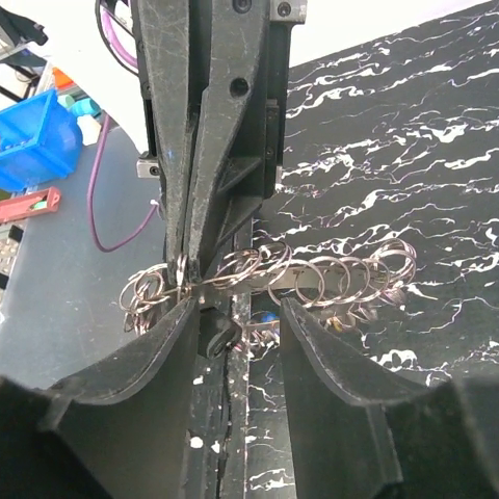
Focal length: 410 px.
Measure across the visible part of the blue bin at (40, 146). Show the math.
Real size ≈ 18.0 cm
Opposite edges: (8, 109), (38, 183)
Apparent size = √((38 - 8)² + (183 - 109)²) = 80 px
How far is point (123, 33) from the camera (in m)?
0.320
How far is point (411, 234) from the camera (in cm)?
51.2
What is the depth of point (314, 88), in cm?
69.4
